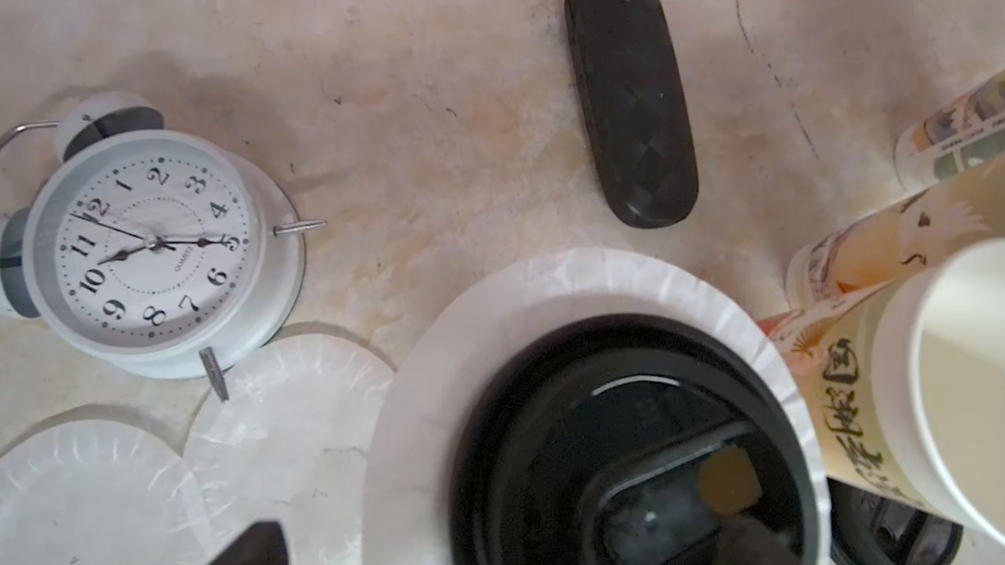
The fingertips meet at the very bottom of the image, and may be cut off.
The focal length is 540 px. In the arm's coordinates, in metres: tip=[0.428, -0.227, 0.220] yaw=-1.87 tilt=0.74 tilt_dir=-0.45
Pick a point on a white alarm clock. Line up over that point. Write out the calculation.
White alarm clock: at (155, 256)
Going straight down, the gripper lands at: (489, 525)
Gap right in the picture ≈ -0.143 m
Gap up in the picture ≈ 0.086 m
Picture right, in the arm's axes = (cos(yaw), sin(yaw)) = (cos(-1.87), sin(-1.87)) = (-0.295, -0.956)
Picture up, in the arm's axes = (-sin(yaw), cos(yaw)) = (0.956, -0.295)
Move = gap right × picture right + gap up × picture up = -0.143 × (-0.295, -0.956) + 0.086 × (0.956, -0.295) = (0.124, 0.111) m
New position = tip + move = (0.428, -0.227) + (0.124, 0.111) = (0.552, -0.116) m
Length of the move = √(0.124² + 0.111²) = 0.166 m
Lined up before moving (within 0.02 m)? 0.166 ≥ 0.02, so no
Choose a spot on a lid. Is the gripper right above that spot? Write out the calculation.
Lid: at (585, 527)
Going straight down, the gripper lands at: (489, 525)
Gap right in the picture ≈ 0.021 m
Gap up in the picture ≈ -0.001 m
Picture right, in the arm's axes = (cos(yaw), sin(yaw)) = (cos(-1.87), sin(-1.87)) = (-0.295, -0.956)
Picture up, in the arm's axes = (-sin(yaw), cos(yaw)) = (0.956, -0.295)
Move = gap right × picture right + gap up × picture up = 0.021 × (-0.295, -0.956) + (-0.001) × (0.956, -0.295) = (-0.007, -0.020) m
New position = tip + move = (0.428, -0.227) + (-0.007, -0.020) = (0.421, -0.247) m
Length of the move = √((-0.007)² + (-0.020)²) = 0.021 m
Lined up (within 0.02 m)? 0.021 ≥ 0.02, so no
